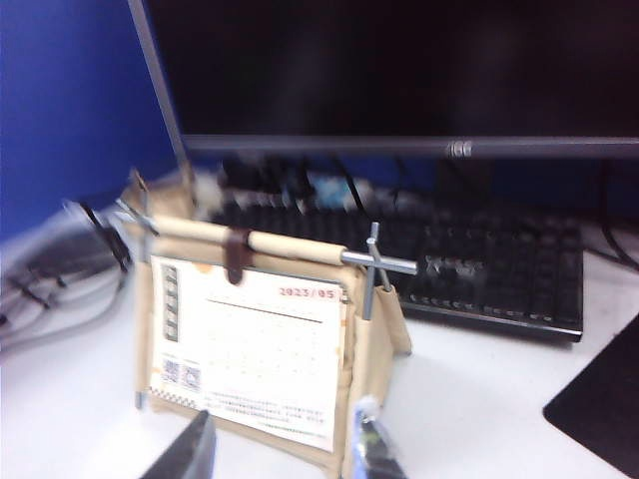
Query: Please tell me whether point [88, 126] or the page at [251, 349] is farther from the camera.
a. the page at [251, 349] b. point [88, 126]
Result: b.
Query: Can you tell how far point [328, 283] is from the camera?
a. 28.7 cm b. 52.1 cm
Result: a.
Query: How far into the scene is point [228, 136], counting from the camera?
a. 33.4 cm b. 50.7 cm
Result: b.
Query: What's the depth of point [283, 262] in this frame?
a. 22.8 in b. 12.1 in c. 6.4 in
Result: b.
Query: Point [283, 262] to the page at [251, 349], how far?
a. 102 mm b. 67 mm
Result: b.
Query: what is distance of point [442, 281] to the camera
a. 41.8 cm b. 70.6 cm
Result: a.
